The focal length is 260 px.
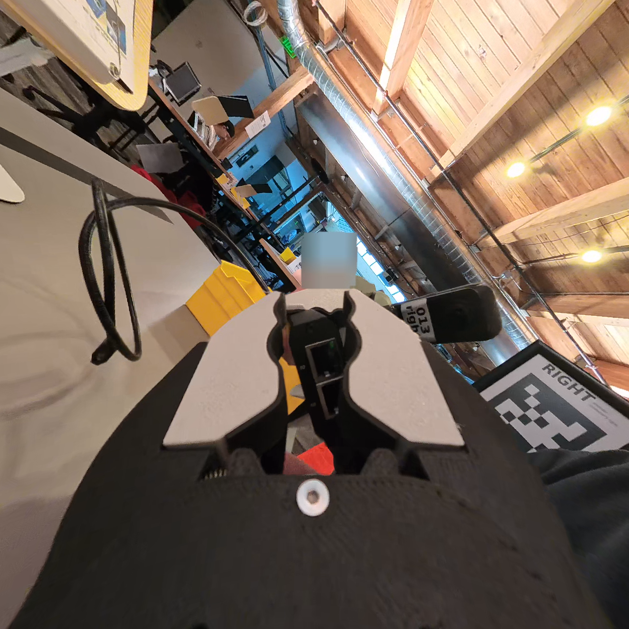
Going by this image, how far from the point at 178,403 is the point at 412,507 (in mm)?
60

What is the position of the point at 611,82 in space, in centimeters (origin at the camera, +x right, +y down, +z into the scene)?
(219.2, -171.5, 195.0)

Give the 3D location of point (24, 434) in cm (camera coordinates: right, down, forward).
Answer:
(-18.5, 7.6, 16.8)

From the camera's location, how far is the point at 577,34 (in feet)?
5.696

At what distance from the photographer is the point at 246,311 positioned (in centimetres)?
10.9

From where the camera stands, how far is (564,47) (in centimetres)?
181.3

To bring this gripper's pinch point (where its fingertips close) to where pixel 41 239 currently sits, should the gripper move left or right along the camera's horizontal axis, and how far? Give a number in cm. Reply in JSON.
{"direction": "left", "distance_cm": 29.6}

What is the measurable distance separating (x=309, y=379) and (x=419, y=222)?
15.410ft

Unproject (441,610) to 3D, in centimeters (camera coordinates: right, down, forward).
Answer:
(1.8, 4.2, 3.7)

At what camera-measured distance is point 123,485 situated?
0.055m

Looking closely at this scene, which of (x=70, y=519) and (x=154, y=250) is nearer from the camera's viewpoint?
(x=70, y=519)

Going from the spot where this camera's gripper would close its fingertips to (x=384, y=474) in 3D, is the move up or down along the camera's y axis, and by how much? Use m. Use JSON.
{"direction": "down", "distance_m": 0.044}

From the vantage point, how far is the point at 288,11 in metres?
3.310

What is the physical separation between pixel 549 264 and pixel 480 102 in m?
2.220

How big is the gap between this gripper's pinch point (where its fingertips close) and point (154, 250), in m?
0.484

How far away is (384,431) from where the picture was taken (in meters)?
0.064

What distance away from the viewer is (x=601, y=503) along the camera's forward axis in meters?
0.271

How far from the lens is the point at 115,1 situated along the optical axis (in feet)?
0.939

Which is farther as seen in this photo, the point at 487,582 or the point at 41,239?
the point at 41,239

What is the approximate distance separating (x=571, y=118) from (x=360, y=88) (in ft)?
9.354

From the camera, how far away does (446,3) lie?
8.134 feet

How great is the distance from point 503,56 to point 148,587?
3.779 m

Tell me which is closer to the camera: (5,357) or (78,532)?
(78,532)

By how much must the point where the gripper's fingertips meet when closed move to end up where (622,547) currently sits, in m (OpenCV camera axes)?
(0.272, 0.215, 0.090)

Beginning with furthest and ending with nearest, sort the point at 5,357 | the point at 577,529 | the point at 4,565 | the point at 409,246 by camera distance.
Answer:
the point at 409,246 > the point at 577,529 > the point at 5,357 > the point at 4,565

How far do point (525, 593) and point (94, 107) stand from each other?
2949 mm

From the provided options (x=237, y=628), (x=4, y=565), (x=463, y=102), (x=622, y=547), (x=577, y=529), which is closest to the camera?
(x=237, y=628)
